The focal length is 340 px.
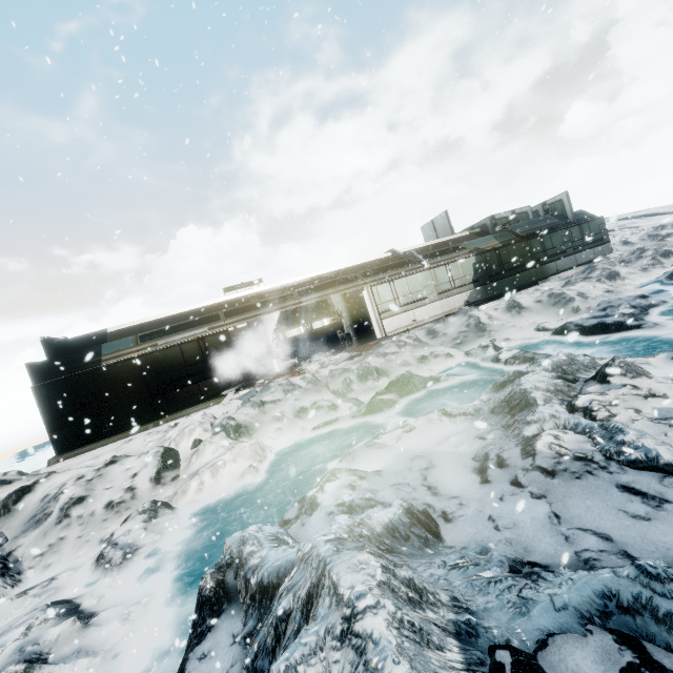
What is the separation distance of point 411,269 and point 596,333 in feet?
32.5

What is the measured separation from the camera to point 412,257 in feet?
62.4

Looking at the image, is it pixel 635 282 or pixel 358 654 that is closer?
pixel 358 654

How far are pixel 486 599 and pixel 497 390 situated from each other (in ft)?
19.1

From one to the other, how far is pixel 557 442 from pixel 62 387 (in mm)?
15558

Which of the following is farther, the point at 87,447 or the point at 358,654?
the point at 87,447

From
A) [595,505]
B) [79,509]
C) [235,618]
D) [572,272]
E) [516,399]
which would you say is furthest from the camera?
[572,272]

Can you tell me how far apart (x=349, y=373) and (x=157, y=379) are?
7.94m

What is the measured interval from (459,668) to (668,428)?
13.9 ft

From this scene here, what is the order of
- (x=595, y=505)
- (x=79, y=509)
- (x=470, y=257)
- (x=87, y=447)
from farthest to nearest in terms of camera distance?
(x=470, y=257)
(x=87, y=447)
(x=79, y=509)
(x=595, y=505)

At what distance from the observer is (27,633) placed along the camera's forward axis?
4.13 m

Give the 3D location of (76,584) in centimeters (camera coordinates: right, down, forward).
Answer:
(-427, 406, 552)

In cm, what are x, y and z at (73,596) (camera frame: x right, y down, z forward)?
(-401, 396, 512)

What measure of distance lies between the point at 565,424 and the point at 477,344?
27.1ft

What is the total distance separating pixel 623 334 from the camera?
9.00 metres

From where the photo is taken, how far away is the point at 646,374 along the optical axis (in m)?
5.47

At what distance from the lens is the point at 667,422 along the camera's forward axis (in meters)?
4.26

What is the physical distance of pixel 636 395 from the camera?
16.5 feet

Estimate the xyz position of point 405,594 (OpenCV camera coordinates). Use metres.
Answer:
(0.42, 1.59, 2.07)

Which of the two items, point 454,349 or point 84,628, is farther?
point 454,349

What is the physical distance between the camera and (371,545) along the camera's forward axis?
10.2ft

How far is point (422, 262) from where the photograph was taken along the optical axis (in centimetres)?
1841

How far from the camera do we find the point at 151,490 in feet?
25.1
